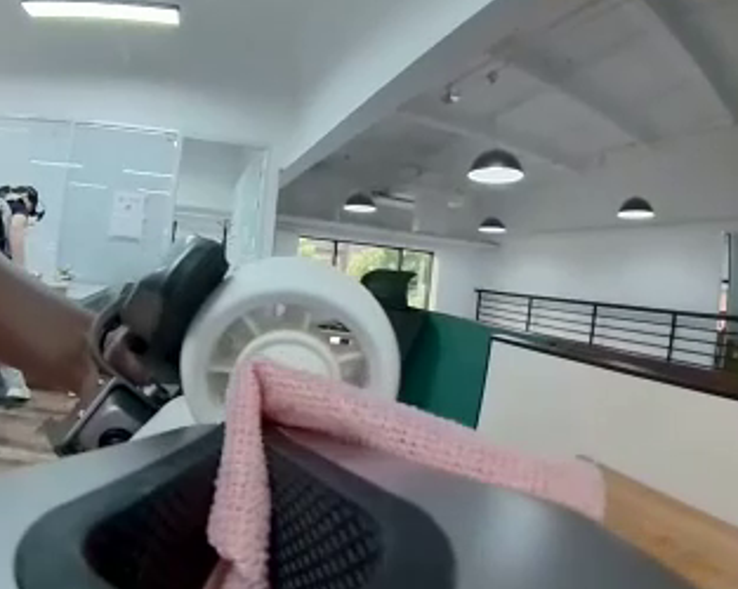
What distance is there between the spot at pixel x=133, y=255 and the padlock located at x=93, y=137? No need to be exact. This image doesn't seem to have a padlock in it.
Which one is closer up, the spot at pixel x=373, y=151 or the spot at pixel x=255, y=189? The spot at pixel x=255, y=189 is in front.
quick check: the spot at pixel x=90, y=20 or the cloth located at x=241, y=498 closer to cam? Pretty sure it's the cloth located at x=241, y=498.
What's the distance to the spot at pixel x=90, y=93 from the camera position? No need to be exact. Approximately 2.3 meters.
